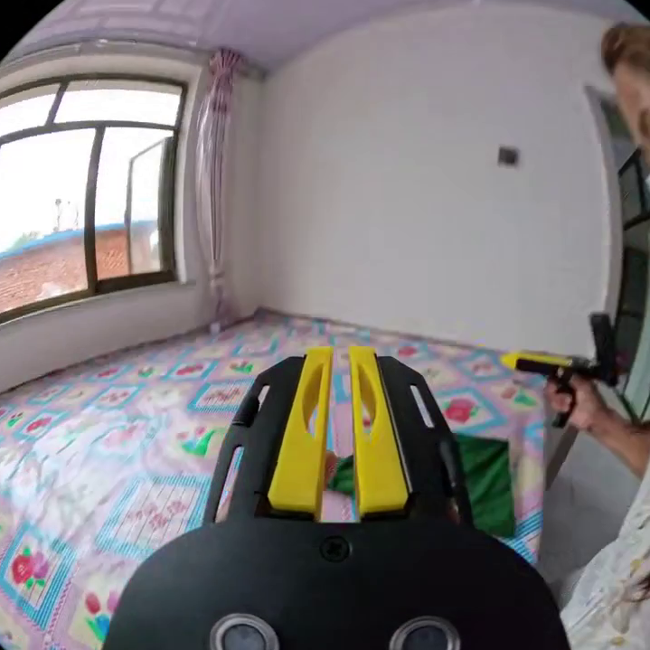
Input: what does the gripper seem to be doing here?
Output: handling or folding a cloth
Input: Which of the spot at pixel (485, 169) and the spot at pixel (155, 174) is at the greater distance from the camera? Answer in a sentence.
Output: It's the spot at pixel (155, 174).
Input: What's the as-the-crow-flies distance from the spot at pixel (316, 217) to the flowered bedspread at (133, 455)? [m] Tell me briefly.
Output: Somewhere around 1.53 meters.
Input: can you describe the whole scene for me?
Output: a black gripper with yellow jaws is held over a wide surface covered in a pastel floral sheet, with a piece of green cloth lying on it. a person on the right is holding another black and yellow handheld device. behind them are a plain pale wall, a window and a pinkish curtain.
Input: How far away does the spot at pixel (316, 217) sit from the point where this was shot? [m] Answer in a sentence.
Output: I'd say 1.56 meters.
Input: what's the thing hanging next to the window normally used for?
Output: it's a curtain, used to block light and give some privacy.
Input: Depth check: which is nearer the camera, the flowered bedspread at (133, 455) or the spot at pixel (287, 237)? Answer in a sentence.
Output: I'd say the flowered bedspread at (133, 455).
